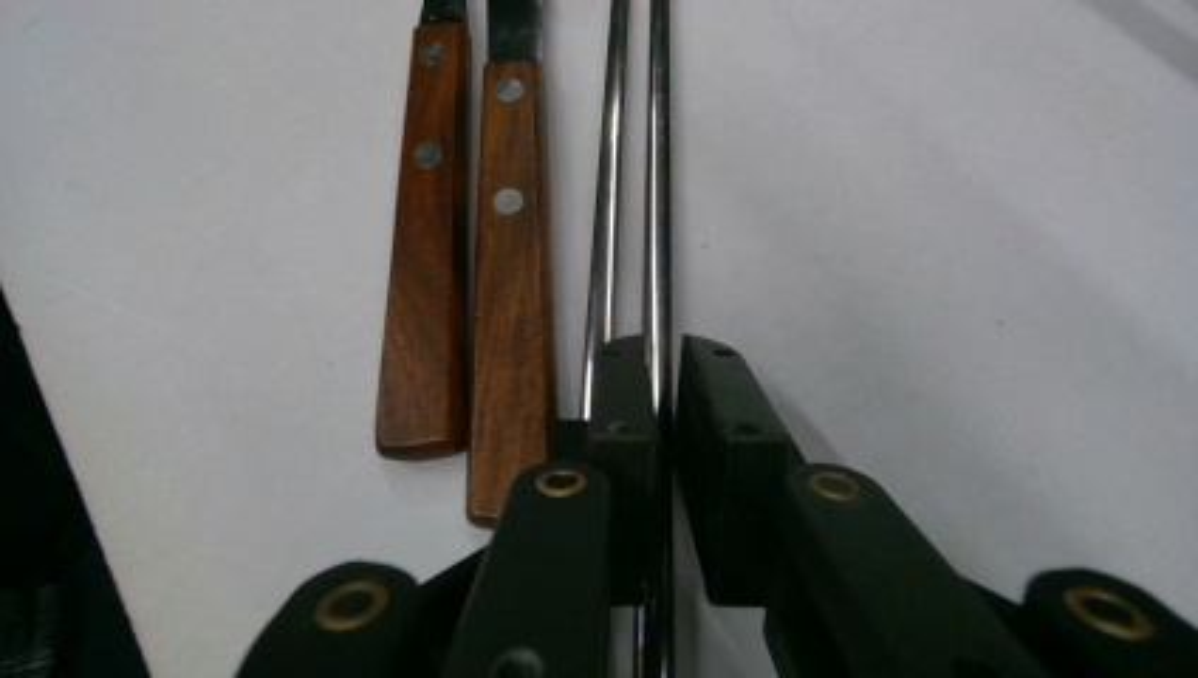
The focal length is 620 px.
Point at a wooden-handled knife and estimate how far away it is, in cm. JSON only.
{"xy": [422, 416], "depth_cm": 10.8}
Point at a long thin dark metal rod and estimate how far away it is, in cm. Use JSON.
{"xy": [600, 303], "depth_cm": 10.9}
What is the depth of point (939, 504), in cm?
10.4
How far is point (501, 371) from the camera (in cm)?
10.8
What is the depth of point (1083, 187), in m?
0.119
